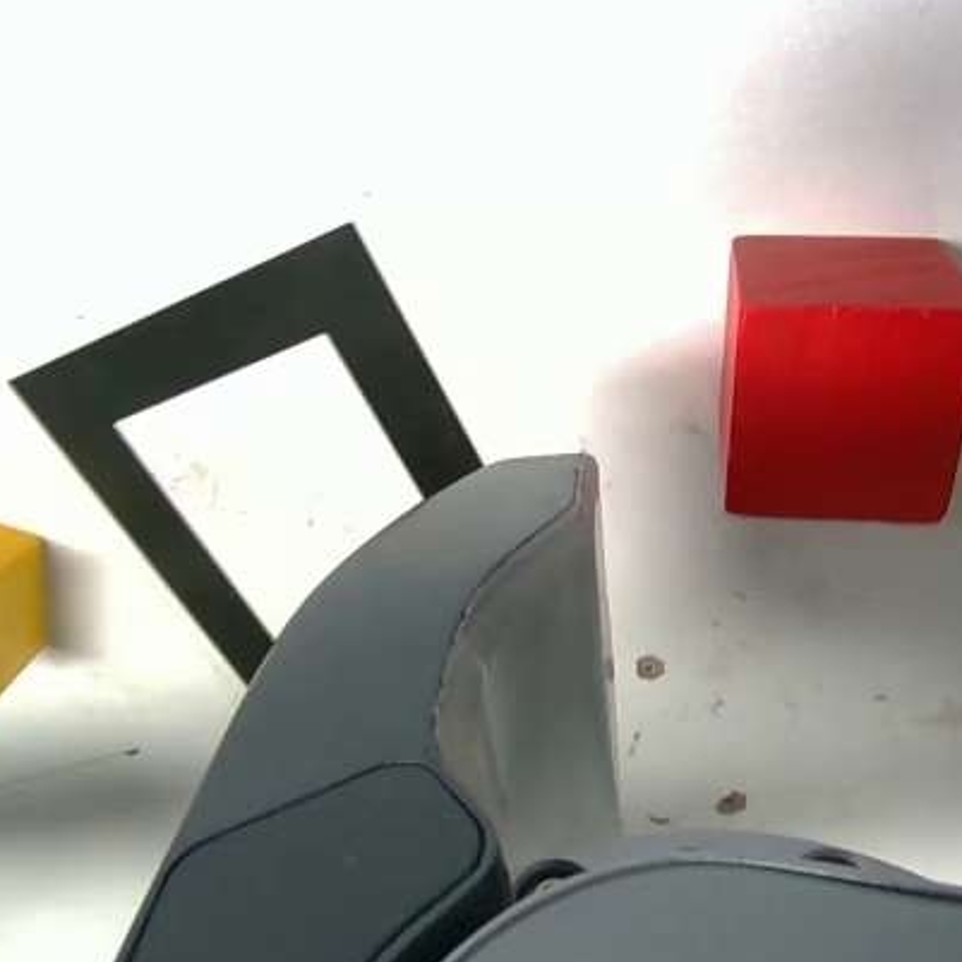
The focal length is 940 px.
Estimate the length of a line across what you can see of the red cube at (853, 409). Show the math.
Real span ≈ 5.3 cm
Edge pixels: (848, 518), (861, 238)
Span in pixels = √((861 − 848)² + (518 − 238)²) = 280 px
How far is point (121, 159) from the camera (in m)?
0.19
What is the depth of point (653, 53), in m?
0.17
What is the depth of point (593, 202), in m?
0.18
